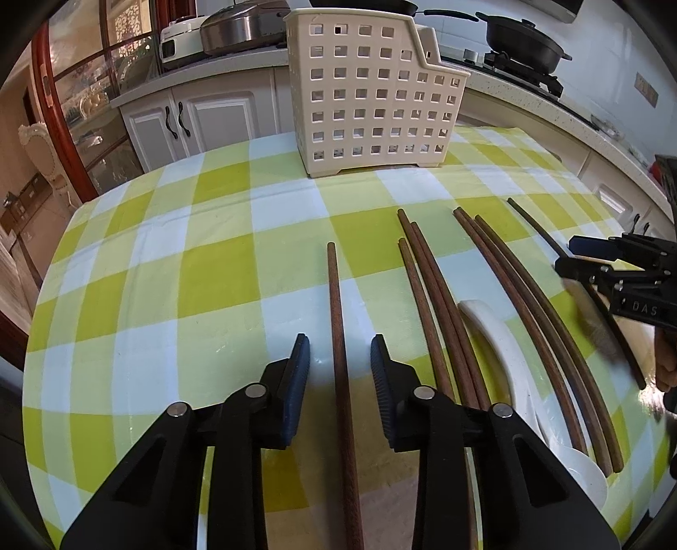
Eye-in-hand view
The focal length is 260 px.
Check if the spot at pixel (432, 332) is closer to camera than the spot at pixel (518, 133).
Answer: Yes
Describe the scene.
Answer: A table with a green and white checked cover stands in a kitchen, with brown chopsticks, a white spoon and a beige basket on it. Black gripper jaws are in the foreground, and another gripper holds a dark stick at the right. Behind the table are white cabinets and a counter with pans and appliances.
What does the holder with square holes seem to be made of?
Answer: It seems to be made of beige plastic.
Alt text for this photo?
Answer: A black gripper reaches over a checked tablecloth towards a single chopstick in a kitchen.
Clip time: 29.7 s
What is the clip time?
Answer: 29.7 s
Report the depth value at the spot at pixel (439, 305). A rough figure will do.
Answer: 0.14 m
